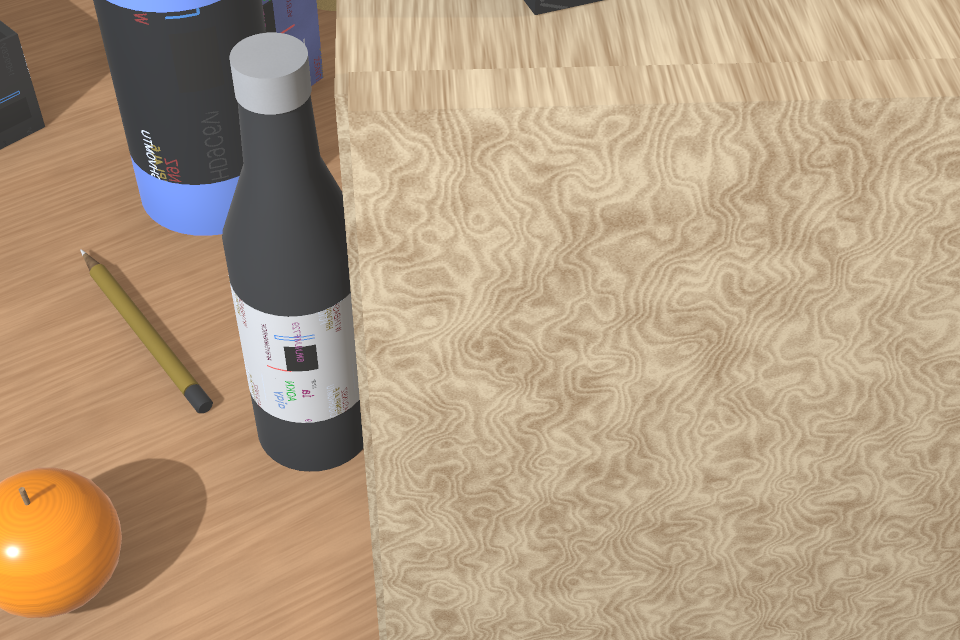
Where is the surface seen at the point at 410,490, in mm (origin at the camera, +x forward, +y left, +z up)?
(432, 24, -58)

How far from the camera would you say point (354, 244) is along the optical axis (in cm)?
35.7

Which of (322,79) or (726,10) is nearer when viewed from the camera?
(726,10)

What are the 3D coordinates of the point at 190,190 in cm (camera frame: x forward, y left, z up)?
(72.5, 16.6, 7.4)

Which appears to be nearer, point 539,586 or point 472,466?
point 472,466

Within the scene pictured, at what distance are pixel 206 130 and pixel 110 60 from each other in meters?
0.062

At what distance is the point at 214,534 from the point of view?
0.610 metres

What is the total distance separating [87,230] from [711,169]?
0.513 metres

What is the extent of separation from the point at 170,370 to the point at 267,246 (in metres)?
0.169

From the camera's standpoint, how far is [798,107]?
1.050ft

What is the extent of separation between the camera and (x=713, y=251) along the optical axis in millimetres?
356

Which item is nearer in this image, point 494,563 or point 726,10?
point 726,10

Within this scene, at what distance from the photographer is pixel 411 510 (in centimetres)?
44.1

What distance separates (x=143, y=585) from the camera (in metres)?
0.591

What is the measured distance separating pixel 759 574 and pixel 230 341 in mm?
332

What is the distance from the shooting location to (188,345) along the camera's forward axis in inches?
27.25

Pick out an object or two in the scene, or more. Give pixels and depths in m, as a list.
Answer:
- pen (149,336): 0.683 m

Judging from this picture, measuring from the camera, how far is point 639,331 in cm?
37.9
